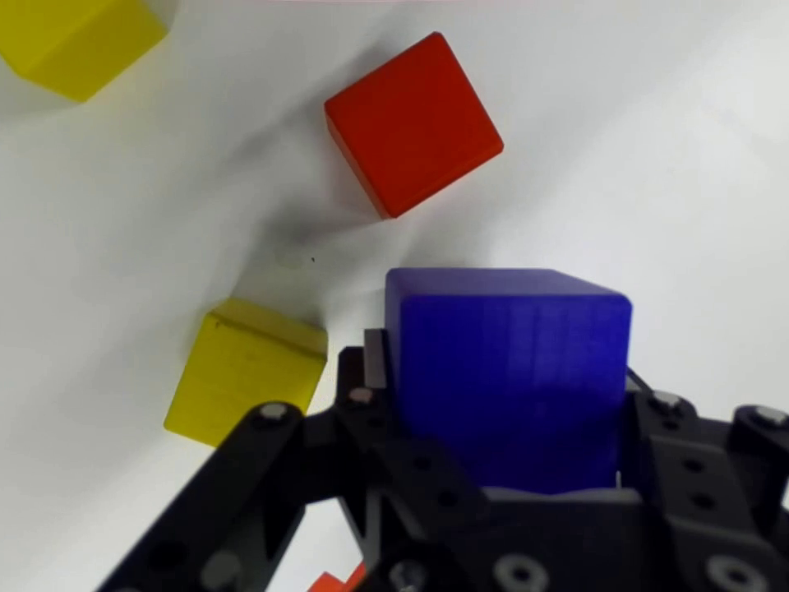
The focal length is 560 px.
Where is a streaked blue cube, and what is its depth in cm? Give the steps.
Position in the image: (505, 335)
Edges: (394, 371), (624, 386)
Size in pixels = sqrt((624 - 394)^2 + (386 - 371)^2) = 230 px
Physical size: about 5.2 cm
Depth = focal length * physical size / size in pixels = 560 * 5.2 / 230 = 12.7 cm
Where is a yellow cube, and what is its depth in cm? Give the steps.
Position in the image: (257, 356)
Edges: (189, 358), (308, 403)
Size in pixels = sqrt((308 - 189)^2 + (403 - 358)^2) = 127 px
Physical size: about 4.8 cm
Depth = focal length * physical size / size in pixels = 560 * 4.8 / 127 = 21.2 cm
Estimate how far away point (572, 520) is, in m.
0.085
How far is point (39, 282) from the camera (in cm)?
25.5
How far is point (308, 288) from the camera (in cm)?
26.0
